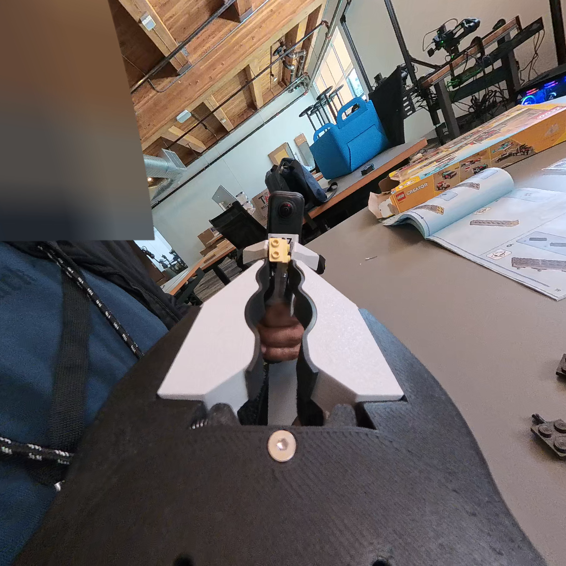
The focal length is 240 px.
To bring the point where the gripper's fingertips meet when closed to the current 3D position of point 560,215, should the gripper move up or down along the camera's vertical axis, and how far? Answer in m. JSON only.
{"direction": "up", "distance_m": 0.058}

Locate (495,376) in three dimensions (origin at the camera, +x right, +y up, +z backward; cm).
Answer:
(15.3, -6.7, -17.1)

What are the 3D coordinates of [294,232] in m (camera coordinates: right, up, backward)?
(0.014, 0.064, -0.304)

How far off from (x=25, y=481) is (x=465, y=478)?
0.188 m

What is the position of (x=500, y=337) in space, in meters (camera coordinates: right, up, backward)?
(0.174, -0.044, -0.190)

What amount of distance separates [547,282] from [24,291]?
408mm

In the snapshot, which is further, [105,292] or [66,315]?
[105,292]

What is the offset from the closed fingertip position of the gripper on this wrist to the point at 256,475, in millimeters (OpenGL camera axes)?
(-4, -52, 107)

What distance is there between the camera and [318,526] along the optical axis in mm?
41

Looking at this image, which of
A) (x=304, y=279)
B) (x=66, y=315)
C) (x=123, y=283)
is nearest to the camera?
(x=304, y=279)

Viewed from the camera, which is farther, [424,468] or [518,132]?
[518,132]

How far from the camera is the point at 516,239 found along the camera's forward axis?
10.33 inches

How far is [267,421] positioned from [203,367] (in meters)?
0.232

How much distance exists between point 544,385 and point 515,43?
3113 mm

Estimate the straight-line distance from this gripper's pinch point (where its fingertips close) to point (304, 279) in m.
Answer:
0.044

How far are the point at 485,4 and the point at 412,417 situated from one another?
4.042 m

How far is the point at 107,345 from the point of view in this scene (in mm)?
184

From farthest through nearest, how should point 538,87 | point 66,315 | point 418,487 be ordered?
point 538,87 > point 66,315 > point 418,487

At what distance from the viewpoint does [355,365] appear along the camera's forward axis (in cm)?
7.2

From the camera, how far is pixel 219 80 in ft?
13.112

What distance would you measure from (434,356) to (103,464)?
234mm

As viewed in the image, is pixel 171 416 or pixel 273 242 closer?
pixel 171 416

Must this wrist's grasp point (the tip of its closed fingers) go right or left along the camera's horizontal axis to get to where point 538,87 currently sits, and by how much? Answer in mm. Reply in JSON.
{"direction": "right", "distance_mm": 1891}

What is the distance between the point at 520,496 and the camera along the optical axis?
0.122 meters

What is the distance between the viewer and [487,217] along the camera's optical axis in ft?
1.026

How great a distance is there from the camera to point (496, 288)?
0.747ft

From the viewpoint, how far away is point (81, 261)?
21.9 centimetres
